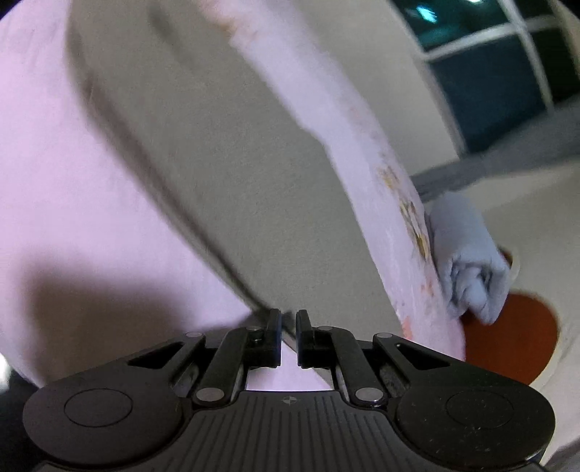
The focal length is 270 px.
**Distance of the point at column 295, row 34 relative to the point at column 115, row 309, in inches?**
approx 31.1 in

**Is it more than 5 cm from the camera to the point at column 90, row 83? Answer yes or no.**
yes

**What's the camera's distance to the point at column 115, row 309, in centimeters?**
Somewhere near 10.2 cm.

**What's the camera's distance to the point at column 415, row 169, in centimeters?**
Close to 174.9 cm.

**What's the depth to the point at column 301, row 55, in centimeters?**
That's 50.9 cm.

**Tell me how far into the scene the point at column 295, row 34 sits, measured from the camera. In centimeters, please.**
Looks like 57.4 cm.

